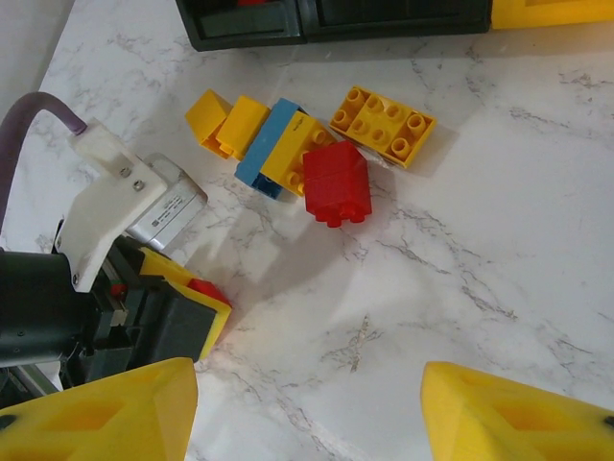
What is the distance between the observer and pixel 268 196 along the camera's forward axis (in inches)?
10.90

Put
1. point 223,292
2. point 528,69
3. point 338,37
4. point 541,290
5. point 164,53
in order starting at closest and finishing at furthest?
point 541,290
point 528,69
point 338,37
point 223,292
point 164,53

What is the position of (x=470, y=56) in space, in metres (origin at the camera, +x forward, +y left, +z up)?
(0.231, -0.101, 0.110)

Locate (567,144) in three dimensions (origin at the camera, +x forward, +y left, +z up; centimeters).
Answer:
(19.5, -13.6, 4.6)

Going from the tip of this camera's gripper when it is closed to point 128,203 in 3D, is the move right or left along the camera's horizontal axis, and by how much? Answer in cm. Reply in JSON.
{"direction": "left", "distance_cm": 8.5}

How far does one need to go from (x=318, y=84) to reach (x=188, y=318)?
7.57 inches

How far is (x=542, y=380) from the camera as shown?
0.582ft

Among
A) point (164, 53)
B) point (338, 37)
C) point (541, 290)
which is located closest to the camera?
point (541, 290)

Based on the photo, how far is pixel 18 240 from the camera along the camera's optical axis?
1.549 ft

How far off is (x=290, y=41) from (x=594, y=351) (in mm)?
262

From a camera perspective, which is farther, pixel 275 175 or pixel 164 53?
pixel 164 53

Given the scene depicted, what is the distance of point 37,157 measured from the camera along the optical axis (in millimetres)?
498

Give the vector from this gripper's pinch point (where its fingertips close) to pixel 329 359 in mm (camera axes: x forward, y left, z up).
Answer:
(140, -13, -42)

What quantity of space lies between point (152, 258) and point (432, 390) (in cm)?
20.8

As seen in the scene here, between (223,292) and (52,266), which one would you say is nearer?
(52,266)

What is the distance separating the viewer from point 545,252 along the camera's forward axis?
0.619 feet

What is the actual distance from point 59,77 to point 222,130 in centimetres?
39.5

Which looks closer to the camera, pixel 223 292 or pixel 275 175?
pixel 275 175

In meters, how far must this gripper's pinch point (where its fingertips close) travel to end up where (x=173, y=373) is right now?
0.032

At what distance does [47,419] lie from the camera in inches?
2.50

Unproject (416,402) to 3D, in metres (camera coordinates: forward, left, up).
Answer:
(0.202, -0.059, -0.091)

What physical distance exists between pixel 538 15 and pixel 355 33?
103 mm

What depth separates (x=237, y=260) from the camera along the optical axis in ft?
0.942

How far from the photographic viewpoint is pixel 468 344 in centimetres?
19.6

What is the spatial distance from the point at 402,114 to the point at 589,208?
0.108 m

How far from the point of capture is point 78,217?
19.2cm

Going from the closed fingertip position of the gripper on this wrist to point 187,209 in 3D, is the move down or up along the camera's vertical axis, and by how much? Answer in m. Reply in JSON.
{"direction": "up", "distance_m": 0.049}
